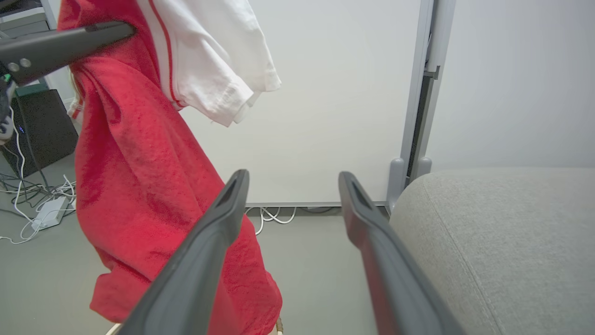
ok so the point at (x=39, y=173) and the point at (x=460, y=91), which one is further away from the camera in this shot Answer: The point at (x=39, y=173).
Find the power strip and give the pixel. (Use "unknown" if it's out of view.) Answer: (x=47, y=211)
